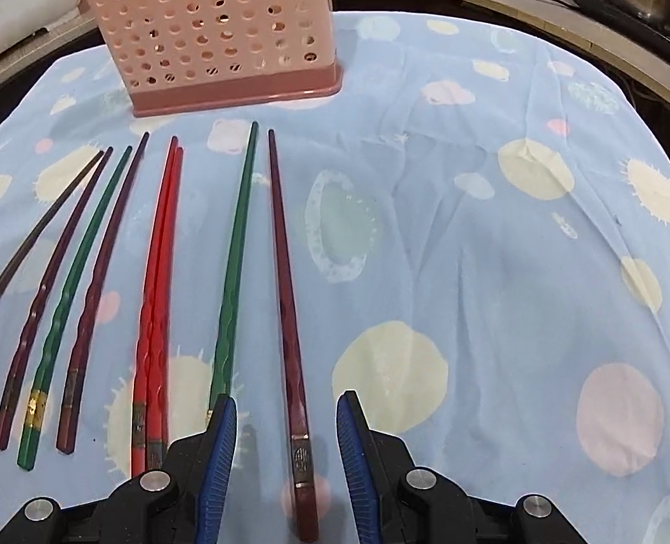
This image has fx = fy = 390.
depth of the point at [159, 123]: 0.278m
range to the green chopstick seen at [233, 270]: 0.183m
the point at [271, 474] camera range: 0.129m
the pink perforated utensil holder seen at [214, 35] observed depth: 0.242m
